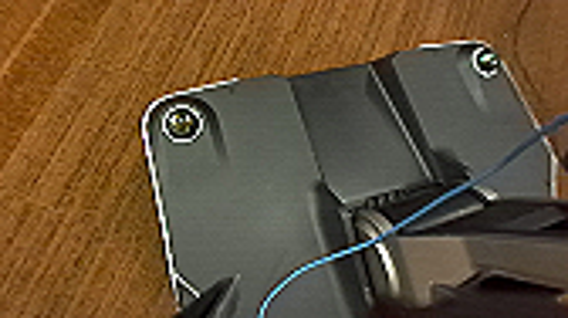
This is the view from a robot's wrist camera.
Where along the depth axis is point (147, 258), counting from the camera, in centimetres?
65.9 cm

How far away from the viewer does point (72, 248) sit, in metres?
0.635 m

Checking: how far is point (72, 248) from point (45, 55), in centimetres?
42.9 cm

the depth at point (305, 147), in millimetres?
451 mm

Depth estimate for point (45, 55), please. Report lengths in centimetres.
68.2 cm

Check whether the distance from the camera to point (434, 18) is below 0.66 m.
nope

